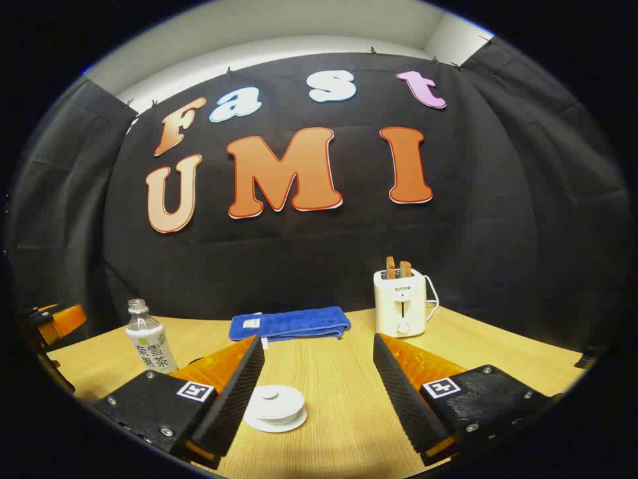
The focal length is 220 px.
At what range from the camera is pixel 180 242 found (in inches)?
26.19

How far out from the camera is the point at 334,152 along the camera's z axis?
26.62 inches

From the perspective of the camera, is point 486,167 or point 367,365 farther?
point 486,167

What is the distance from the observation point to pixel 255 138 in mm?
677

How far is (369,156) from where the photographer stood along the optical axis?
0.672m

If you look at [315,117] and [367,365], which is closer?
[367,365]

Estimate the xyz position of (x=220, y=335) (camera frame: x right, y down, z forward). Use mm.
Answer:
(-295, 328, 537)

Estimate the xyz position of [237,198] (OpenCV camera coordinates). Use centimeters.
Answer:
(-27.6, -16.0, 68.1)

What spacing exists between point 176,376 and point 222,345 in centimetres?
49.8

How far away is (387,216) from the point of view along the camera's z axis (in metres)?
0.682

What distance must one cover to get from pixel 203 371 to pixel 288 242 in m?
0.615

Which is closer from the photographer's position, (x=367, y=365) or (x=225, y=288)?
(x=367, y=365)

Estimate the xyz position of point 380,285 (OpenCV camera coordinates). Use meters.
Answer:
(0.146, 0.123, 0.479)

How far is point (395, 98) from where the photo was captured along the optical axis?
25.95 inches

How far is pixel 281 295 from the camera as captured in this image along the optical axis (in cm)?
70.0

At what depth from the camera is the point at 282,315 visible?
0.658 metres

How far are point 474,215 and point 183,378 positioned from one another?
885 mm

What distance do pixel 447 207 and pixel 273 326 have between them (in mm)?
737

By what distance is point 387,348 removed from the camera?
0.116 m

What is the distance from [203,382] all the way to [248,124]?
0.884m

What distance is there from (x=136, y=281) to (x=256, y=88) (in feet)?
3.536
